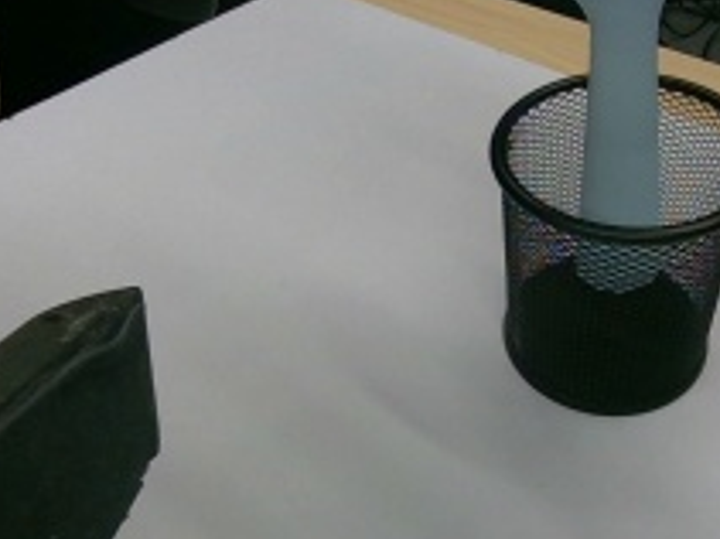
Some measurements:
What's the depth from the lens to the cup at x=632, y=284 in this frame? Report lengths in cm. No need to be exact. 23 centimeters
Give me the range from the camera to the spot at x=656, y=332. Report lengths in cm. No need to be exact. 24 centimeters
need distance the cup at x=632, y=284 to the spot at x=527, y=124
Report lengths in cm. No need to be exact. 7 centimeters
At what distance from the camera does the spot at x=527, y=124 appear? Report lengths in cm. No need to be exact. 26 centimeters
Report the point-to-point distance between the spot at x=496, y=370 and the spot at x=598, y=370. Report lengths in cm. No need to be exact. 5 centimeters
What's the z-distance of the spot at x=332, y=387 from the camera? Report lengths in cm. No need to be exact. 31 centimeters
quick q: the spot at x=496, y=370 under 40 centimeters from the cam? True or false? true
